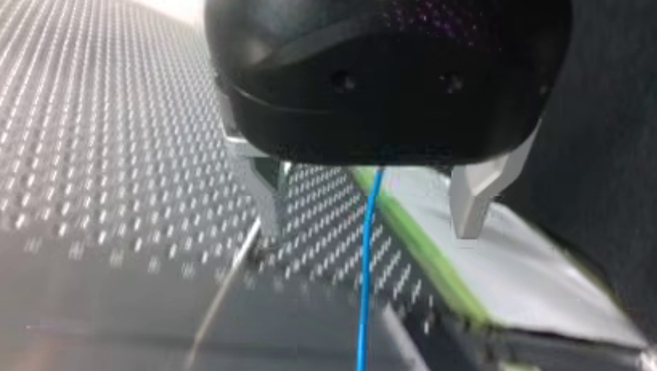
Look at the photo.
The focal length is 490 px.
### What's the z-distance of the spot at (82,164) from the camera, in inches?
12.9

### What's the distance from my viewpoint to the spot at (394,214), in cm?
54.3

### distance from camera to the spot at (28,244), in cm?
24.4

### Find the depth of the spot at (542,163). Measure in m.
0.856

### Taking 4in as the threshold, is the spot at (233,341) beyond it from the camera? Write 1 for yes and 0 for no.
1

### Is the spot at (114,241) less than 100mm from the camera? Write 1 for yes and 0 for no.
0

